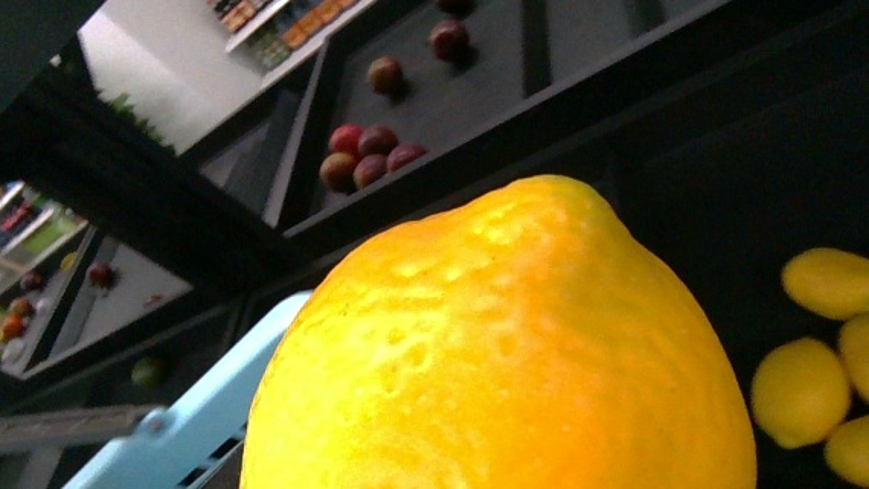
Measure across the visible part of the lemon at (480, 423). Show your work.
True span ≈ 6.0 cm
Opposite edges: (247, 423), (750, 423)
Apparent span = 750 - 247 = 503 px
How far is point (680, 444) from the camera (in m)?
0.062
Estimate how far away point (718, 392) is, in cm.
6.8
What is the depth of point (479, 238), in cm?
7.0
